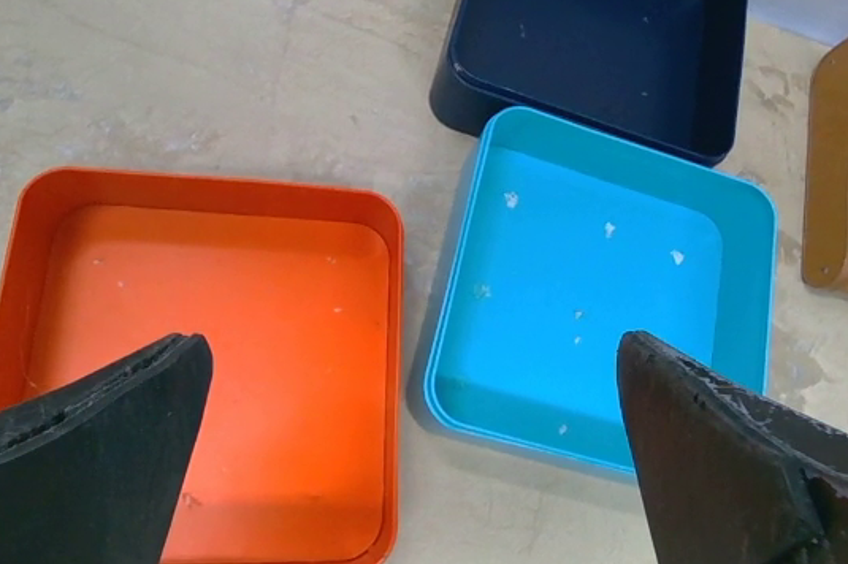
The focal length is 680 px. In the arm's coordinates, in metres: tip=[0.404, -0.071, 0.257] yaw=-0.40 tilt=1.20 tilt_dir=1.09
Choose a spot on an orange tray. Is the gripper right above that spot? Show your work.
Orange tray: pixel (246, 262)
Spot straight below the gripper: (331, 433)
Error right in the picture: about -0.054 m
Error up in the picture: about 0.091 m
Picture right, in the arm's axes = (cos(yaw), sin(yaw)) = (cos(-0.40), sin(-0.40)) = (0.921, -0.389)
Picture up, in the arm's axes = (-sin(yaw), cos(yaw)) = (0.389, 0.921)
Move = error right * picture right + error up * picture up = -0.054 * (0.921, -0.389) + 0.091 * (0.389, 0.921) = (-0.014, 0.105) m
Target = tip + move = (0.404, -0.071) + (-0.014, 0.105) = (0.390, 0.034) m
Length of the move = sqrt((-0.014)^2 + 0.105^2) = 0.106 m
Lined up (within 0.02 m)? 0.106 >= 0.02, so no
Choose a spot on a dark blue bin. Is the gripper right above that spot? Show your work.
Dark blue bin: pixel (596, 21)
Spot straight below the gripper: (331, 433)
Error right in the picture: about 0.170 m
Error up in the picture: about 0.290 m
Picture right, in the arm's axes = (cos(yaw), sin(yaw)) = (cos(-0.40), sin(-0.40)) = (0.921, -0.389)
Picture up, in the arm's axes = (-sin(yaw), cos(yaw)) = (0.389, 0.921)
Move = error right * picture right + error up * picture up = 0.170 * (0.921, -0.389) + 0.290 * (0.389, 0.921) = (0.269, 0.201) m
Target = tip + move = (0.404, -0.071) + (0.269, 0.201) = (0.673, 0.130) m
Length of the move = sqrt(0.269^2 + 0.201^2) = 0.336 m
Lined up (within 0.02 m)? 0.336 >= 0.02, so no
